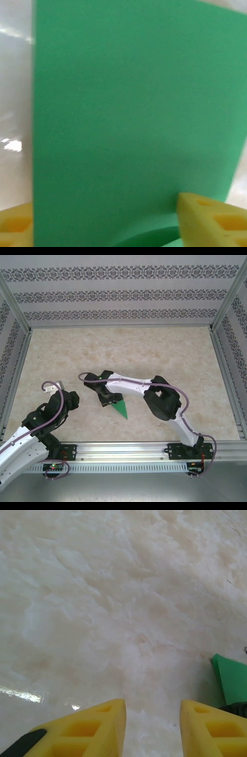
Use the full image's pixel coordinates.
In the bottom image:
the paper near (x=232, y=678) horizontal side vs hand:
right
